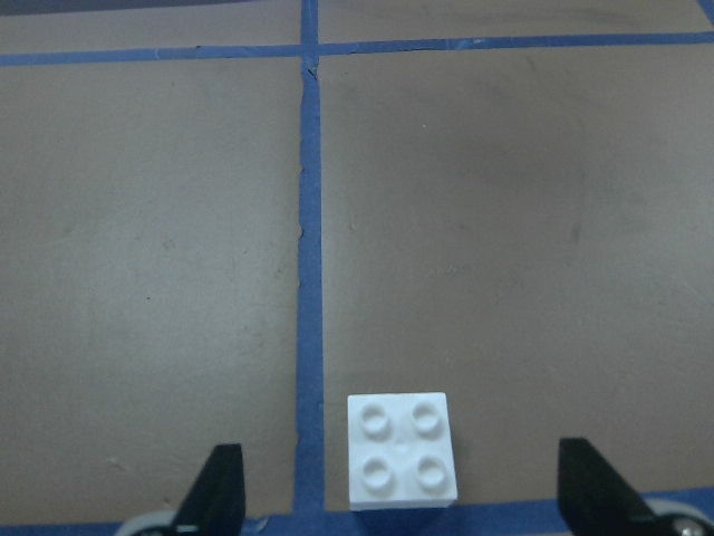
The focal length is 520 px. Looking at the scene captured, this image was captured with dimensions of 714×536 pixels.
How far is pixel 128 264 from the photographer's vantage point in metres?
0.22

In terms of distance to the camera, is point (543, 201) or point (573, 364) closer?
point (573, 364)

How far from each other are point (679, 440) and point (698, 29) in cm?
24.8

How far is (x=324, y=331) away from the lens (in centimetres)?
20.3

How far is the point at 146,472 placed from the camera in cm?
17.6

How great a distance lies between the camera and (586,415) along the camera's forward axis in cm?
18.5

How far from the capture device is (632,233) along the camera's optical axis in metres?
0.23

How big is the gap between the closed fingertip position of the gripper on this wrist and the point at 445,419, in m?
0.02

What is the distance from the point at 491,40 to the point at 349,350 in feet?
0.66

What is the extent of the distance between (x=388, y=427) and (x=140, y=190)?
0.521 ft

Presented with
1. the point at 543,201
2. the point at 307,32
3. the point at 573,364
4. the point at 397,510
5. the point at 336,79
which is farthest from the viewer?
the point at 307,32

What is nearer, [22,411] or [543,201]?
[22,411]

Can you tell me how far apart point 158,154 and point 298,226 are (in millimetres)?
82

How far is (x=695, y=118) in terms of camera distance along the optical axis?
262mm

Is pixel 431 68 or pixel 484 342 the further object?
pixel 431 68

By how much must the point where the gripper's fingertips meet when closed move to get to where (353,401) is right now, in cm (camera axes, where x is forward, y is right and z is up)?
(0.8, -1.4, 1.4)

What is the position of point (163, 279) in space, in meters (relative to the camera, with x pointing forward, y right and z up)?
(0.215, -0.081, -0.005)

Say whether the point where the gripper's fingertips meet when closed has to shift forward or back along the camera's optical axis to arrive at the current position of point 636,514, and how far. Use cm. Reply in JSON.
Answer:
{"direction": "back", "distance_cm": 5.0}

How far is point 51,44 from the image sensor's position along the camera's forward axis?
0.29m

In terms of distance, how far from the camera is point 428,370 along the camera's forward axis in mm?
195

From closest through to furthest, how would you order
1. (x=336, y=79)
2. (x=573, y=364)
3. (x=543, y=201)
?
1. (x=573, y=364)
2. (x=543, y=201)
3. (x=336, y=79)

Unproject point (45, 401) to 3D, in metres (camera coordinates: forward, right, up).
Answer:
(0.189, -0.115, -0.049)

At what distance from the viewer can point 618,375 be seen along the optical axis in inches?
7.59

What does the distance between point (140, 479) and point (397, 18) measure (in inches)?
10.71

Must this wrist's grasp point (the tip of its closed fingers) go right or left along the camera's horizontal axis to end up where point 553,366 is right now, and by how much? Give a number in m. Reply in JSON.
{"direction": "right", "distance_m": 0.061}

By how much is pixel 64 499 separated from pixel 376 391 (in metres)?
0.11

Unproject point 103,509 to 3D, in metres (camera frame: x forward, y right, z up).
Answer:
(0.170, -0.084, -0.079)
